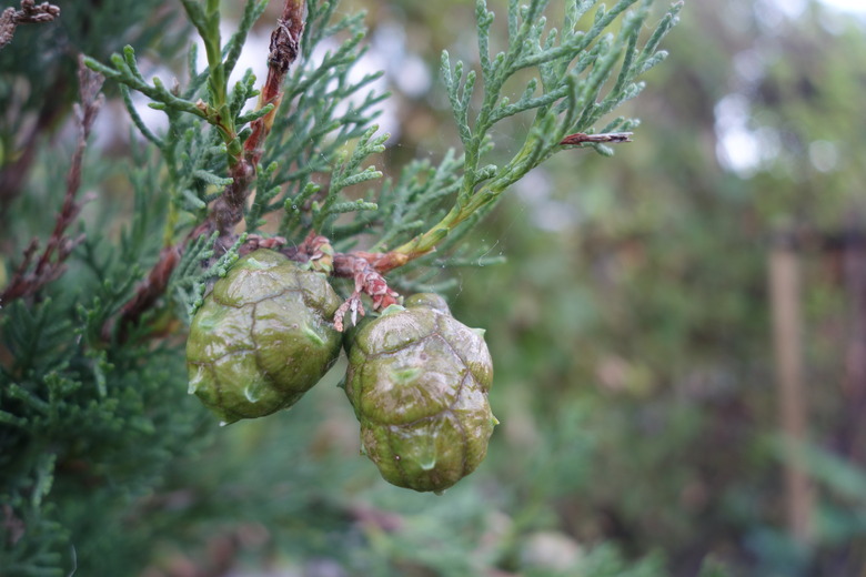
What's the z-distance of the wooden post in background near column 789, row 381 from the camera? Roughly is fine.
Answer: 7 feet or so.
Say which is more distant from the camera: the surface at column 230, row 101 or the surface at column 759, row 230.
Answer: The surface at column 759, row 230, by depth.
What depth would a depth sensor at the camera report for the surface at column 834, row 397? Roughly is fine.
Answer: Depth: 9 feet.
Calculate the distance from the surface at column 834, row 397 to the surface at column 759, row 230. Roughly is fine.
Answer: Best guess: 2 feet.
